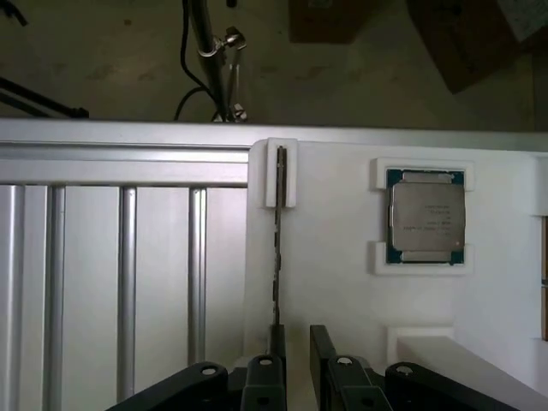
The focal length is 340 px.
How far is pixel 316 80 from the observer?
1075 millimetres

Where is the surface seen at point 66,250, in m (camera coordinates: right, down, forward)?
(-0.118, 0.023, 0.190)

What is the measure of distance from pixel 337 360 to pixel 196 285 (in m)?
0.110

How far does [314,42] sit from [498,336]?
1077mm

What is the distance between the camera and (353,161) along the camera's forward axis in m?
0.195

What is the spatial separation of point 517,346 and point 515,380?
7.9 cm

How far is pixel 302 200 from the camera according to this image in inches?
7.58

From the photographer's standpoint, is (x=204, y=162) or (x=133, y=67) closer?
(x=204, y=162)

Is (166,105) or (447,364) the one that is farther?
(166,105)

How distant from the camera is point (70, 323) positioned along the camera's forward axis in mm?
188

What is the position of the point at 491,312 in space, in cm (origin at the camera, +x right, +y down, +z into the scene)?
(12.9, 6.1, 19.7)

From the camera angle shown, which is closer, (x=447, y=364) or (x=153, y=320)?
(x=447, y=364)

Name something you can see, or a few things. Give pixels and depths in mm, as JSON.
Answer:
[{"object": "white holder", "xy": [291, 175], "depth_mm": 171}, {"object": "processor chip", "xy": [425, 215], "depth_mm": 183}, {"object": "ram", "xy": [277, 247], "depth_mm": 186}]

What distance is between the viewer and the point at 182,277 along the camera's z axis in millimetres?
195

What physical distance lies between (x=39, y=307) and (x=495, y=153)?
0.280m

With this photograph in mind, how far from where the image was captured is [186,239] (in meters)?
0.196

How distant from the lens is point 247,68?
3.476 feet

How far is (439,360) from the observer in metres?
0.160
